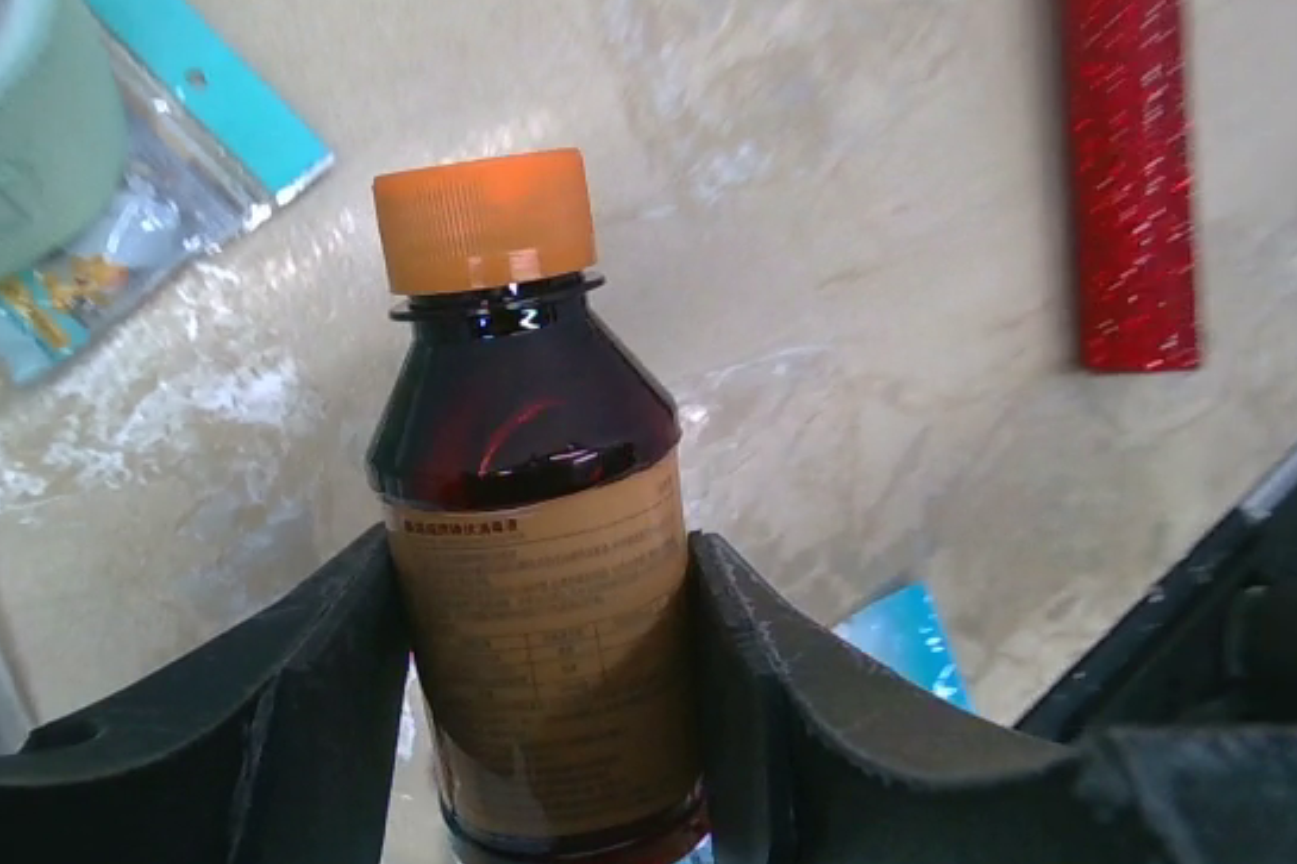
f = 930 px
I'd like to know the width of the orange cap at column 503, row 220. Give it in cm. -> A grasp on the orange cap at column 503, row 220 requires a jaw opening of about 1.5 centimeters.
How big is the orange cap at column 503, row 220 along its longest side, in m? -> The actual length of the orange cap at column 503, row 220 is close to 0.027 meters.
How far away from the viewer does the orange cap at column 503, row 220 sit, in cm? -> The z-distance from the camera to the orange cap at column 503, row 220 is 11.2 centimeters.
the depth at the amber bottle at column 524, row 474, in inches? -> The distance between the lens and the amber bottle at column 524, row 474 is 4.4 inches.
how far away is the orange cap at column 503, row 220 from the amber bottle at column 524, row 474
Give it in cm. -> The straight-line distance between the amber bottle at column 524, row 474 and the orange cap at column 503, row 220 is 3.1 centimeters.
